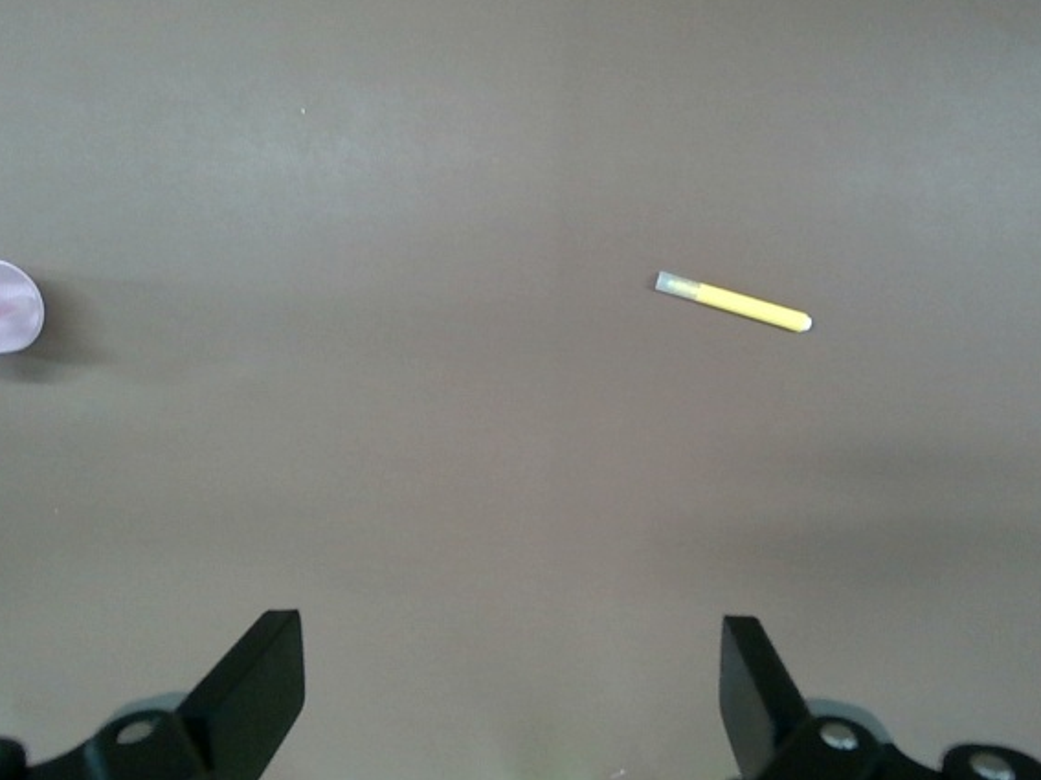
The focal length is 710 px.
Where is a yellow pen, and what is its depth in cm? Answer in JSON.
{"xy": [735, 305], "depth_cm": 59.3}
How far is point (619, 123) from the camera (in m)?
0.58
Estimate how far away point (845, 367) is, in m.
0.60
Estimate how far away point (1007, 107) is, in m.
0.56
